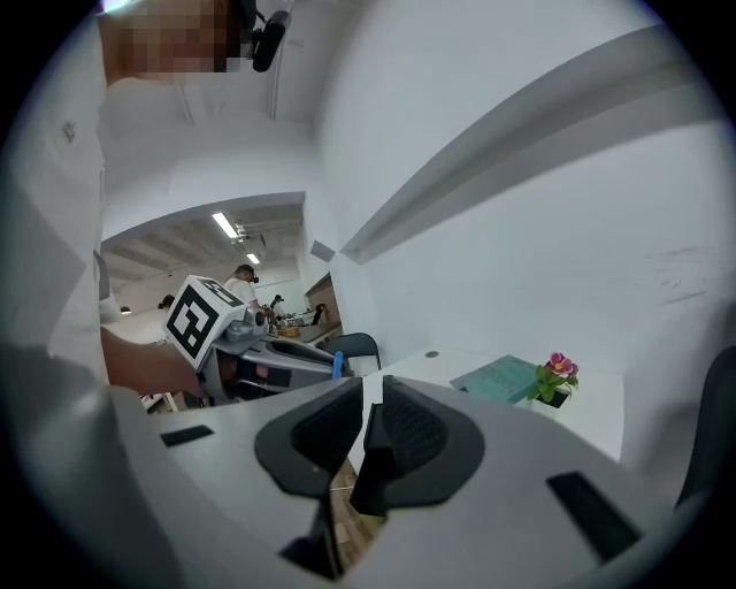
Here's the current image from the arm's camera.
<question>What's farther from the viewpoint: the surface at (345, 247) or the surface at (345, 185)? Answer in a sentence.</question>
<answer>For the surface at (345, 247) versus the surface at (345, 185), the deeper object is the surface at (345, 247).</answer>
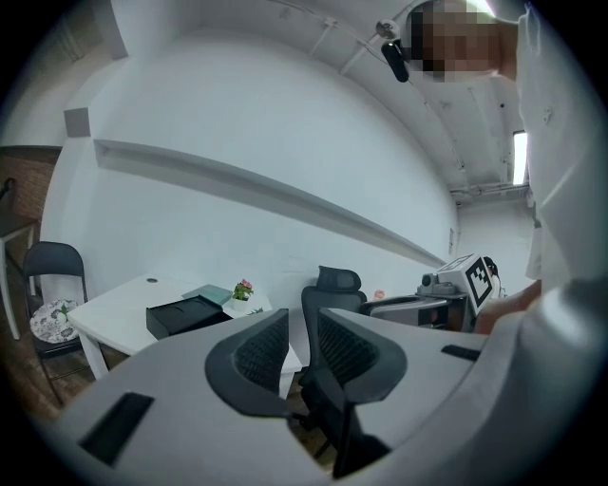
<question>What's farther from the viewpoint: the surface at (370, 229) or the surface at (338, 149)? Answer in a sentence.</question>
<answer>For the surface at (370, 229) versus the surface at (338, 149), the deeper object is the surface at (370, 229).</answer>
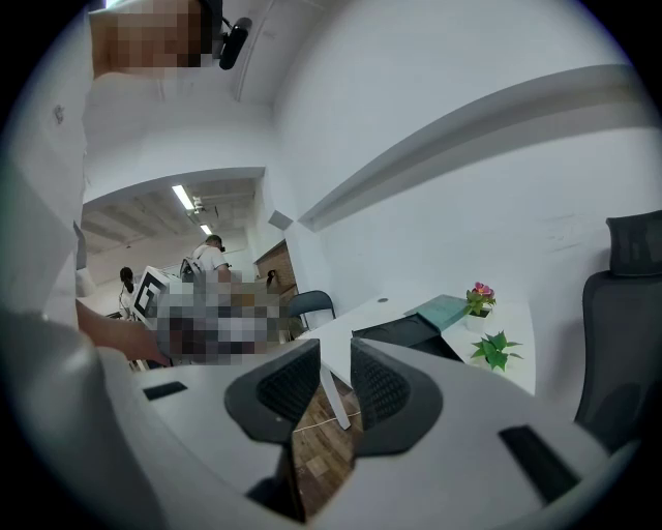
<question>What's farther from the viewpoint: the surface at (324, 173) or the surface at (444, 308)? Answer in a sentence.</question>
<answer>For the surface at (324, 173) versus the surface at (444, 308), the deeper object is the surface at (324, 173).</answer>
